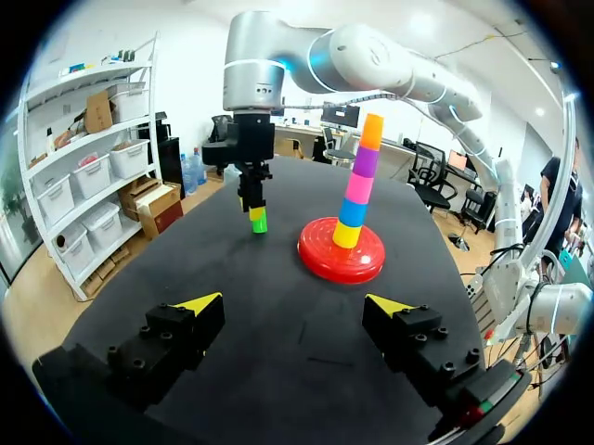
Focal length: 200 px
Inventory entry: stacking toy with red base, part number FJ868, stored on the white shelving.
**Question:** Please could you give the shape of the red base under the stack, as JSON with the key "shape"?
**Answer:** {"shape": "round"}

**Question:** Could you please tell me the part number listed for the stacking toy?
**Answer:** The part number listed for the stacking toy is FJ868.

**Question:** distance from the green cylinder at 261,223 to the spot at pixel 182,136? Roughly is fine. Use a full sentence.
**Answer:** A string stretched from the green cylinder at 261,223 to the spot at pixel 182,136 would measure 2511 mm.

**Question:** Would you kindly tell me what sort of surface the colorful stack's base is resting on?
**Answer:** It is resting on a dark tabletop.

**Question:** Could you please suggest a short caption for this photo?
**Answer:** A robot arm works beside a colorful stack on a table in a bright indoor workspace.

